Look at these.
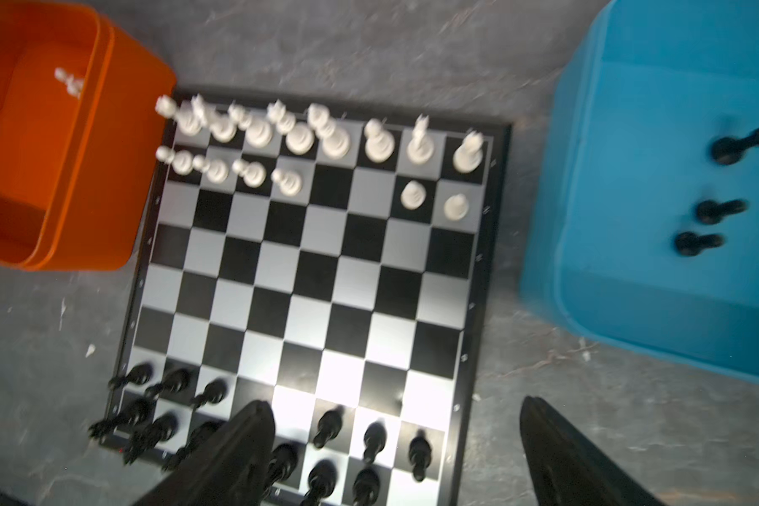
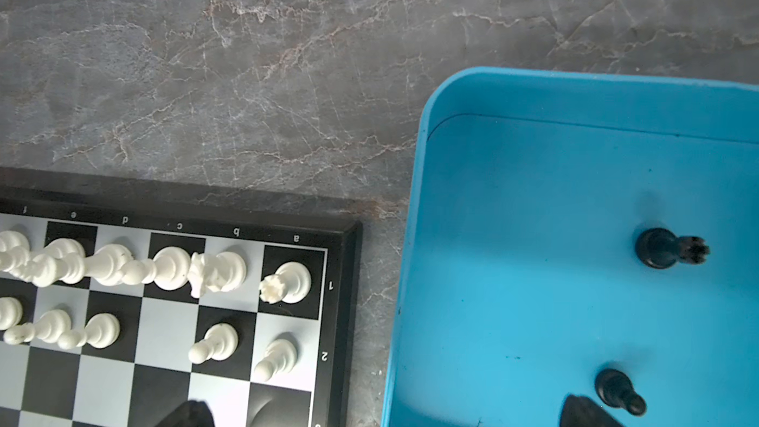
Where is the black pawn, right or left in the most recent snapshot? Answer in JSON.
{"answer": "right"}
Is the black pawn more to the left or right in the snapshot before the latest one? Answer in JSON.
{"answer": "right"}
